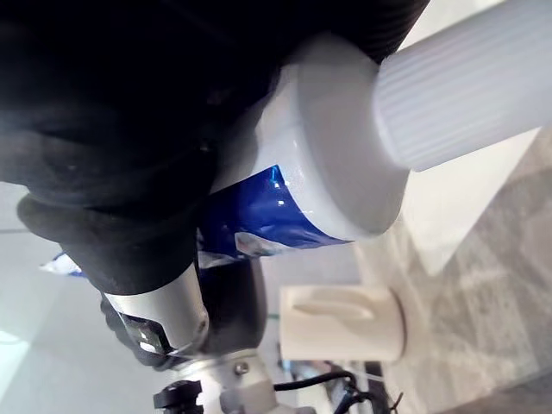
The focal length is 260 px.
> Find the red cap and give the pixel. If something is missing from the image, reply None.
None
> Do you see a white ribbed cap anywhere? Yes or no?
Yes.
